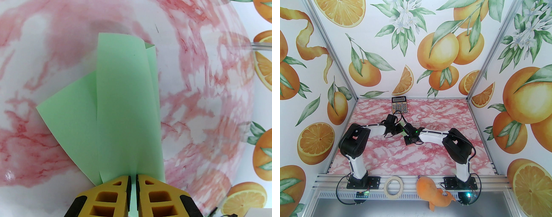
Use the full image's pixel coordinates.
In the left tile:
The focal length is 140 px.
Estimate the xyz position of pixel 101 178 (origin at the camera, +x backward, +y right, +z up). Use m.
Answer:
(-0.080, -0.019, -0.043)

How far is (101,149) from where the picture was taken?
7.8cm

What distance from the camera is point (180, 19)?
0.10 m

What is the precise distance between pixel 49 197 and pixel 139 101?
0.08 metres

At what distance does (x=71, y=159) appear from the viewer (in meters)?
0.07

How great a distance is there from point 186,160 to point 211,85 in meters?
0.09

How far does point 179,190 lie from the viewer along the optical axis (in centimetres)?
6.7

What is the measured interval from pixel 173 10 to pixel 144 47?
2.24 inches

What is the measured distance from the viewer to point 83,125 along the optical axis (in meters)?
0.07

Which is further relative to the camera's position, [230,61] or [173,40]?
[230,61]

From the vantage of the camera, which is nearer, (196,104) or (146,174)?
(146,174)

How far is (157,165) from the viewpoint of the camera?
99 mm

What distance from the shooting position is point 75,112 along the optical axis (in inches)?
2.65

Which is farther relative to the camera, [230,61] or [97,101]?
[230,61]

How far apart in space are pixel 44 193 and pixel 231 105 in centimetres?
27.4

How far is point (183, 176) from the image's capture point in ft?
0.46

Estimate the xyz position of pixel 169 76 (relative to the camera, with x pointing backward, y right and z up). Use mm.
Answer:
(-101, 27, 24)
